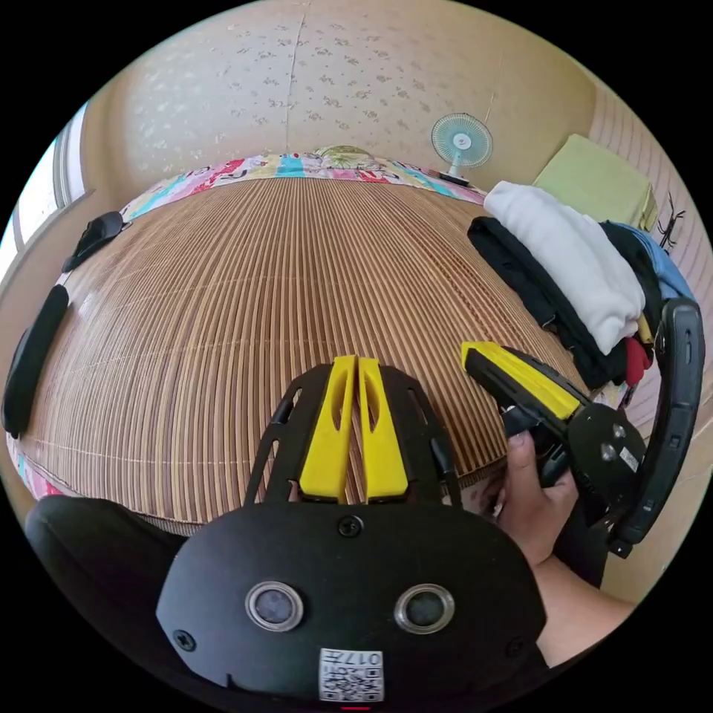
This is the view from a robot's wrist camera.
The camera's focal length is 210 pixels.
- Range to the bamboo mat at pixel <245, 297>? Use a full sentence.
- The camera's distance to the bamboo mat at pixel <245, 297> comes out to 16.8 cm.
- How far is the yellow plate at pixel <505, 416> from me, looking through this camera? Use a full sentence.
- There isn't a yellow plate in this view.
